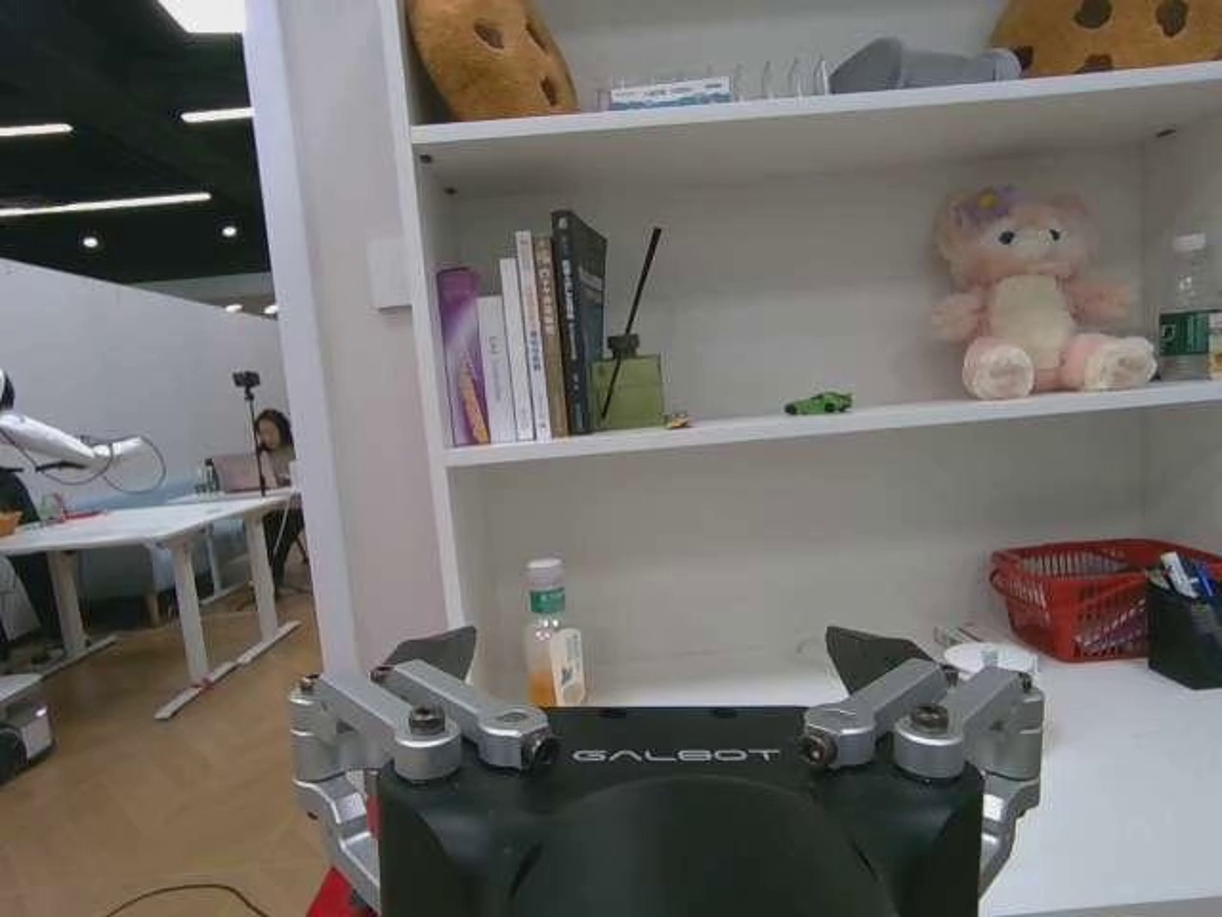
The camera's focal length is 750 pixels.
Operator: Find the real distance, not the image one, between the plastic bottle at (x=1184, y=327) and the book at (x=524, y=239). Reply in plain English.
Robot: It comes to 81.8 centimetres.
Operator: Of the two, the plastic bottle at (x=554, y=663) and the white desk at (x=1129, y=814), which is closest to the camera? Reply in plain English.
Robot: The white desk is nearer the lens.
